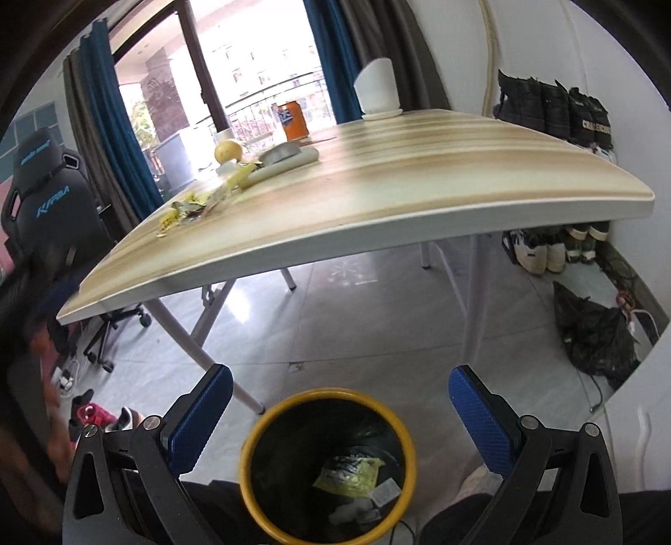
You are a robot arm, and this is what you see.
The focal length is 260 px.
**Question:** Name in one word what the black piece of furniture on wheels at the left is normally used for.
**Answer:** Sitting

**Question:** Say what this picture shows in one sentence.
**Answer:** A two-fingered gripper is positioned over a round bin beside a wood-patterned table in a bright, tiled room.

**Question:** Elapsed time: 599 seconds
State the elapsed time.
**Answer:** The elapsed time is 599 seconds.

**Question:** Which of the two, point (170, 193) or the yellow-rimmed black trash bin at (329, 463), is further from the camera?
**Answer:** Point (170, 193).

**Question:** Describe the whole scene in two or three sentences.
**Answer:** A light wood-patterned table with a few items on it stands on a shiny grey tiled floor, with a black bin in front of it between two gripper fingers. A dark office chair is on the left, and blue and grey curtains hang by a bright balcony door. Shoes and a black plastic bag are near the wall on the right.

